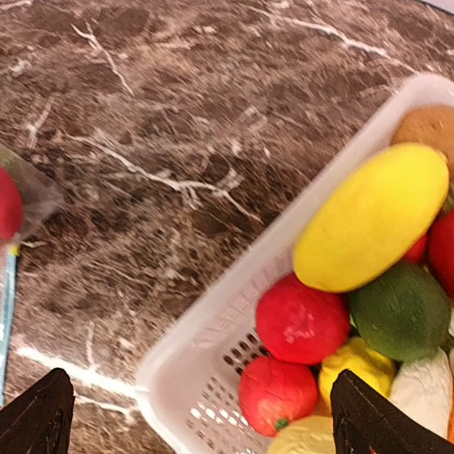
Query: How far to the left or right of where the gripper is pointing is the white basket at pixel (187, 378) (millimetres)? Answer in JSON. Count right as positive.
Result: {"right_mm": -11}
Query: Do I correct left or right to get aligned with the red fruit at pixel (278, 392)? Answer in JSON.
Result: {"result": "right"}
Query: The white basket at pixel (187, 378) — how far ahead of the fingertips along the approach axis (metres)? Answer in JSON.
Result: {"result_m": 0.085}
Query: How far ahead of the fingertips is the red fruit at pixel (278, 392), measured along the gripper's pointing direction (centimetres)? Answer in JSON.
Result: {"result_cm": 7.3}
